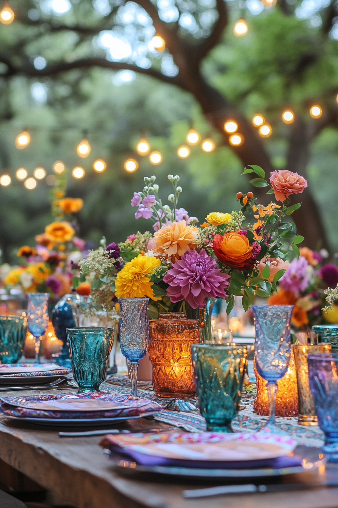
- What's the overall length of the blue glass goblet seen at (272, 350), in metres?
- ~0.180 metres
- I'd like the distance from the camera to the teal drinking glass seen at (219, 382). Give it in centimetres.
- ~123.4 centimetres
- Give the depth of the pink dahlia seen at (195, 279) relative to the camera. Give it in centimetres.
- ~153.5 centimetres
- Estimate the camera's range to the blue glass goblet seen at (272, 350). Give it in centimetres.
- ~128.6 centimetres
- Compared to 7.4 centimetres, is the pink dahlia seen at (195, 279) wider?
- yes
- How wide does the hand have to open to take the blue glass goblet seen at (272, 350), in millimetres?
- ~51 millimetres
